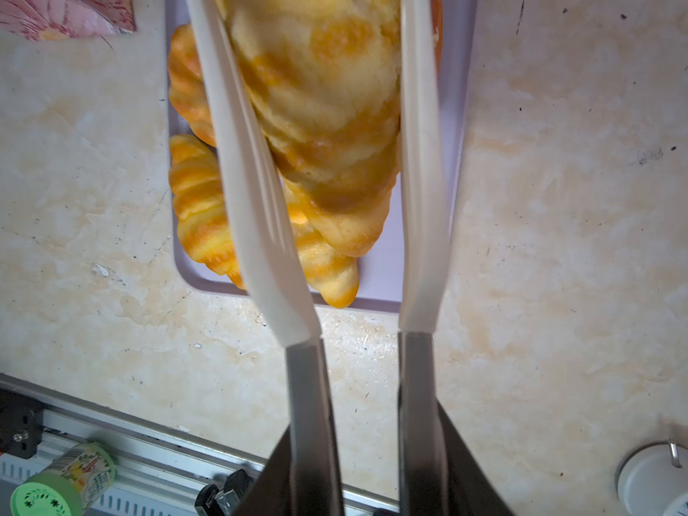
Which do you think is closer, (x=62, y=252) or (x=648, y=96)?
(x=648, y=96)

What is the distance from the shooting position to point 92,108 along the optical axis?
11.81 inches

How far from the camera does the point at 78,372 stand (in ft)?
1.190

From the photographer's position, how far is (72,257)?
0.335 metres

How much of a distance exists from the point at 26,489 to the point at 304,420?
0.448m

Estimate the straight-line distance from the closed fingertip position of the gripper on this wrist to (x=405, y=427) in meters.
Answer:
0.036

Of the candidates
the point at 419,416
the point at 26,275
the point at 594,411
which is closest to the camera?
the point at 419,416

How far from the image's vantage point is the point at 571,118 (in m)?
0.234

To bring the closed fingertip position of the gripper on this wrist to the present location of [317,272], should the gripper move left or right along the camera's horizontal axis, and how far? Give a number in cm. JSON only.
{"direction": "left", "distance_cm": 2.8}

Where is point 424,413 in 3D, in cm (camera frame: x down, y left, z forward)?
(3.2, -1.8, 6.3)

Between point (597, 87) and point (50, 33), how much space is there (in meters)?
0.493

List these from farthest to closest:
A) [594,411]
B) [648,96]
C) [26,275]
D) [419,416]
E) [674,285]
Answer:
[26,275]
[594,411]
[674,285]
[648,96]
[419,416]

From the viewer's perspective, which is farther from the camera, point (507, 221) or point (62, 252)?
point (62, 252)

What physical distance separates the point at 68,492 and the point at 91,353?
0.127 metres

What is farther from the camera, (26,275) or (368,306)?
(26,275)

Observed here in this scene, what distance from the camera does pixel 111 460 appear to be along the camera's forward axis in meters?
0.369

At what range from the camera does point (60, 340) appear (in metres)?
0.358

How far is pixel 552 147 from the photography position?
0.240 m

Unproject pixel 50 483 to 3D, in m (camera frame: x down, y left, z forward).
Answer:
(0.213, 0.296, 0.322)

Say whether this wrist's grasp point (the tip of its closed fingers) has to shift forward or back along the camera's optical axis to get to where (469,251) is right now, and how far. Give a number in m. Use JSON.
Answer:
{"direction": "forward", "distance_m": 0.173}

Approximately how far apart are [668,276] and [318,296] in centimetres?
32.9

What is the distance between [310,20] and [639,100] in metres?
0.308

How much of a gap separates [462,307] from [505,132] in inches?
6.15

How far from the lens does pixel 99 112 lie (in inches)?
11.81

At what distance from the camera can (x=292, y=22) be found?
0.072 meters

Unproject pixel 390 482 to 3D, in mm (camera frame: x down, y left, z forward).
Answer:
(238, -54, 328)

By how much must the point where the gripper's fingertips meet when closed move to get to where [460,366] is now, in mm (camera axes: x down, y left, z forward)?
(55, -114, 195)
